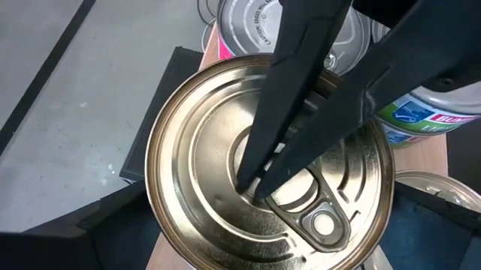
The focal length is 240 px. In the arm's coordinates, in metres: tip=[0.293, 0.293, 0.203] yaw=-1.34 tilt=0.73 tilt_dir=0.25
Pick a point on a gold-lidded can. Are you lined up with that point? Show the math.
Gold-lidded can: at (218, 163)
Where the gripper would land, going straight down: (265, 179)
Gap right in the image ≈ -0.017 m
Gap up in the image ≈ 0.000 m
Image right, in the arm's axes = (cos(yaw), sin(yaw)) = (cos(-1.34), sin(-1.34)) = (0.229, -0.973)
Image up, in the arm's axes = (-sin(yaw), cos(yaw)) = (0.973, 0.229)
Move = gap right × image right + gap up × image up = -0.017 × (0.229, -0.973) + 0.000 × (0.973, 0.229) = (-0.004, 0.017) m
Goal = tip + move = (0.293, 0.293) + (-0.004, 0.017) = (0.289, 0.310) m
Distance to move = √((-0.004)² + 0.017²) = 0.017 m
Lined up (within 0.02 m)? 0.017 < 0.02, so yes
